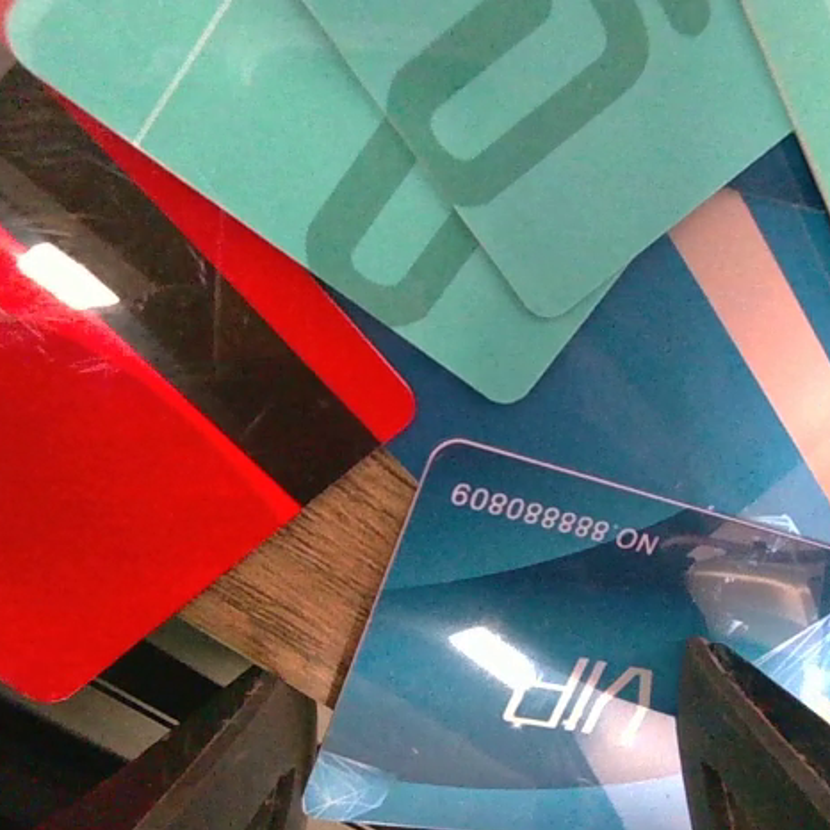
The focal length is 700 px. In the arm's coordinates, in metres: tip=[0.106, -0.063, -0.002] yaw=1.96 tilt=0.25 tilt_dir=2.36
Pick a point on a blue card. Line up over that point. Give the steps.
Blue card: at (508, 704)
Going straight down, the gripper lands at: (498, 687)
Error right in the image ≈ -0.001 m
Error up in the image ≈ 0.001 m
Image right, in the arm's axes = (cos(yaw), sin(yaw)) = (cos(1.96), sin(1.96)) = (-0.379, 0.925)
Image up, in the arm's axes = (-sin(yaw), cos(yaw)) = (-0.925, -0.379)
Move = error right × image right + error up × image up = -0.001 × (-0.379, 0.925) + 0.001 × (-0.925, -0.379) = (-0.001, -0.001) m
Target = tip + move = (0.106, -0.063) + (-0.001, -0.001) = (0.105, -0.064) m
Length of the move = √((-0.001)² + (-0.001)²) = 0.001 m
Lined up before the move (within 0.02 m)? 0.001 < 0.02, so yes
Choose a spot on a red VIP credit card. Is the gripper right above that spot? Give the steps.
Red VIP credit card: at (132, 414)
Going straight down, the gripper lands at: (498, 687)
Error right in the image ≈ -0.037 m
Error up in the image ≈ 0.044 m
Image right, in the arm's axes = (cos(yaw), sin(yaw)) = (cos(1.96), sin(1.96)) = (-0.379, 0.925)
Image up, in the arm's axes = (-sin(yaw), cos(yaw)) = (-0.925, -0.379)
Move = error right × image right + error up × image up = -0.037 × (-0.379, 0.925) + 0.044 × (-0.925, -0.379) = (-0.027, -0.051) m
Target = tip + move = (0.106, -0.063) + (-0.027, -0.051) = (0.079, -0.114) m
Length of the move = √((-0.027)² + (-0.051)²) = 0.058 m
Lined up (within 0.02 m)? 0.058 ≥ 0.02, so no
